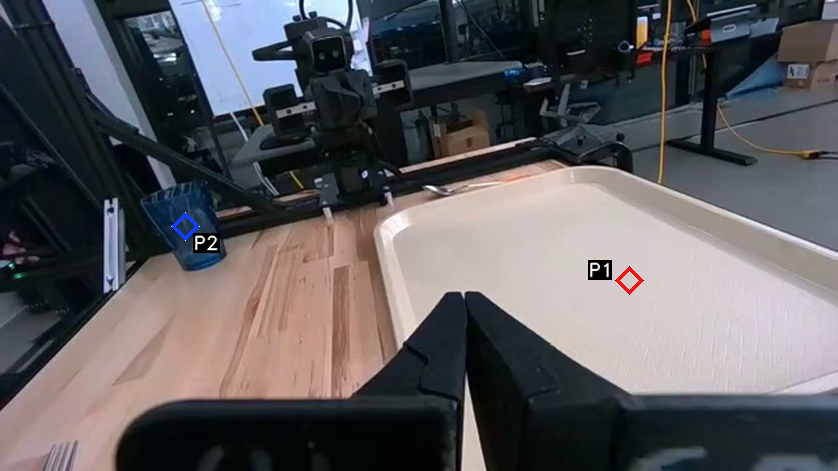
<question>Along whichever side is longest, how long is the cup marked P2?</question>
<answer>4.8 inches.</answer>
